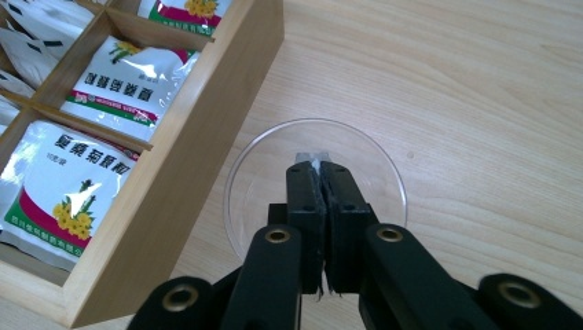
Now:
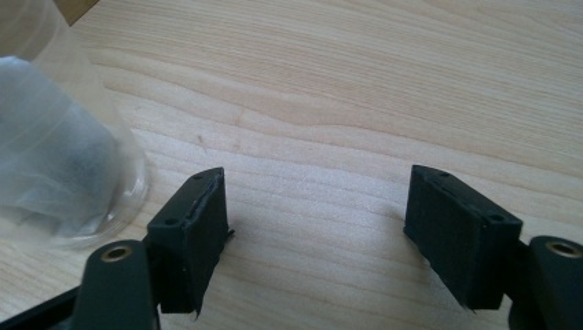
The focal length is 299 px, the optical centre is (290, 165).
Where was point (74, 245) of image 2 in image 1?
hidden
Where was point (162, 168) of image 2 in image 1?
hidden
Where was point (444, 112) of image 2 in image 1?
[511, 191]
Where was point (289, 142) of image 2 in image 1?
[415, 208]
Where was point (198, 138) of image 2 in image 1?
hidden
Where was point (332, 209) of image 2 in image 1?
[442, 254]
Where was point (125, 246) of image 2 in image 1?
on the gripper
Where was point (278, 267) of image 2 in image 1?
hidden
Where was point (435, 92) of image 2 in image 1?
[506, 175]
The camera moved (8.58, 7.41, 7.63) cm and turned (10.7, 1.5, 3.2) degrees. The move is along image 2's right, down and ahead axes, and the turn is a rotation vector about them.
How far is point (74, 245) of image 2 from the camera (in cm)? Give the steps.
In image 1: hidden, so can't triangulate
Depth by eye ≈ 10.4 cm
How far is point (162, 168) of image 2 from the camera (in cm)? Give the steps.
In image 1: hidden, so can't triangulate
Depth by eye ≈ 12.1 cm
